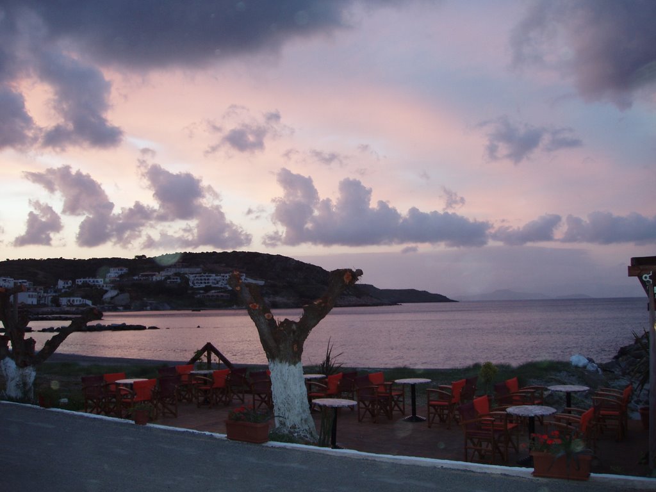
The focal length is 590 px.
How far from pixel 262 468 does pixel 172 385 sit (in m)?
4.42

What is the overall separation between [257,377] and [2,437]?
15.4 feet

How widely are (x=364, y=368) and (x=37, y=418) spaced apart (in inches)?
609

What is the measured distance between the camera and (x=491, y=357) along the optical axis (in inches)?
1474

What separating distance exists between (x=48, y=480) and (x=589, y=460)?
5103mm

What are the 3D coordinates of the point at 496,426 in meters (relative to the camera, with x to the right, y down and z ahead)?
(1.99, 2.14, 6.97)

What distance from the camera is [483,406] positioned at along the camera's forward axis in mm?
7480

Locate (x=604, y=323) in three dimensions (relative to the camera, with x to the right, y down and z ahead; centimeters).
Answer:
(3538, 996, 7544)

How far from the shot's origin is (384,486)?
5355 mm

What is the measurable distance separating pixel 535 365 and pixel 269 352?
472 inches

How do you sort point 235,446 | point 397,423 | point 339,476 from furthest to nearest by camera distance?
point 397,423
point 235,446
point 339,476

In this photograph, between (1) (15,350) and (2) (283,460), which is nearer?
(2) (283,460)

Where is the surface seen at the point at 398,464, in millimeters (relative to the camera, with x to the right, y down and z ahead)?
(737, 2293, 6195)

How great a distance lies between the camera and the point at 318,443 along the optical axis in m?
7.31

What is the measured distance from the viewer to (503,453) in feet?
23.5

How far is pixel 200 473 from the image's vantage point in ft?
19.3

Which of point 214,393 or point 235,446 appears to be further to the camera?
point 214,393

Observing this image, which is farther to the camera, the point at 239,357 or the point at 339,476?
the point at 239,357

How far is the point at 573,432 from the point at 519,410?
2.52 ft

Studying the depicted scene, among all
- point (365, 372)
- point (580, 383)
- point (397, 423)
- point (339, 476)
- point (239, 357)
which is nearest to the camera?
point (339, 476)

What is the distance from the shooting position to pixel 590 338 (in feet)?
171

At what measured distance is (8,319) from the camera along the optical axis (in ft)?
40.4

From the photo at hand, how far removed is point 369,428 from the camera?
29.1ft
